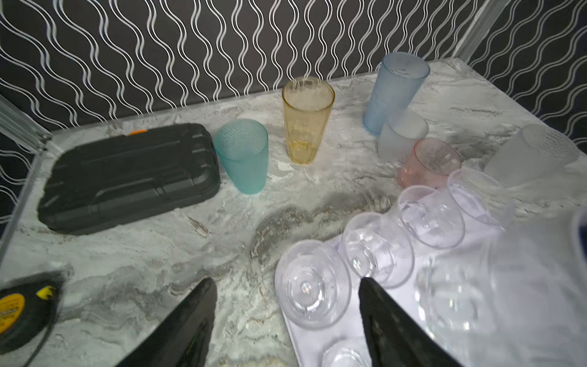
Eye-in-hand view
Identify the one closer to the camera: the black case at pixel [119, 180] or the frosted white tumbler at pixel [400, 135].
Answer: the black case
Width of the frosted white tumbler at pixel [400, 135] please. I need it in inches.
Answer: I'd put it at 2.5 inches.
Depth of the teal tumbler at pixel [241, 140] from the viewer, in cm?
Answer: 34.1 centimeters or so.
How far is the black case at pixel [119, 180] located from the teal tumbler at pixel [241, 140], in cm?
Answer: It's about 19.3 centimeters.
